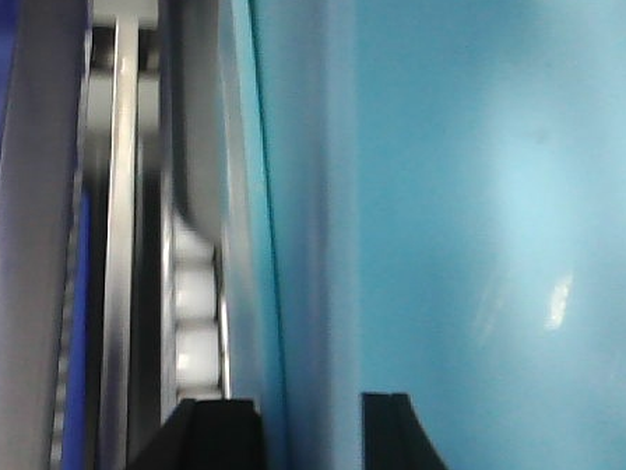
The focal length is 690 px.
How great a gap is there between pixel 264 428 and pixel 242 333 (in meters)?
0.04

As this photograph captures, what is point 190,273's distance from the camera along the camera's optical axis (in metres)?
0.35

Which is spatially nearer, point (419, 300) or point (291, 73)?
point (291, 73)

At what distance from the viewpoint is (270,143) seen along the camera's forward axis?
0.419ft

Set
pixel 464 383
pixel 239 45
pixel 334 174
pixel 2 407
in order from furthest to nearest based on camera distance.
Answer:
pixel 2 407
pixel 464 383
pixel 239 45
pixel 334 174

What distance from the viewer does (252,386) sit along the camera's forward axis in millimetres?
118

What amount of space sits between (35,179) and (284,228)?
24.0cm

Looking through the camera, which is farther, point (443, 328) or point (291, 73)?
point (443, 328)

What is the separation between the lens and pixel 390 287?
8.47 inches

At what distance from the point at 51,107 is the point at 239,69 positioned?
24.2 centimetres

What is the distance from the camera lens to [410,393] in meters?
0.21

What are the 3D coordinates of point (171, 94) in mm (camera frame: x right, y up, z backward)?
(-83, 82, -399)

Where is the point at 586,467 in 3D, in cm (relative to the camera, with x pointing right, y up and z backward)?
(8.2, -7.0, -21.2)

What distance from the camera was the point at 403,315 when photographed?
21.5 cm

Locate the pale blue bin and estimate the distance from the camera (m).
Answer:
(521, 216), 0.217 m

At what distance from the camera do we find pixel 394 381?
0.21 metres

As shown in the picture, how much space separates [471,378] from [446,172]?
0.208 ft

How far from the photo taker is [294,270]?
112 millimetres
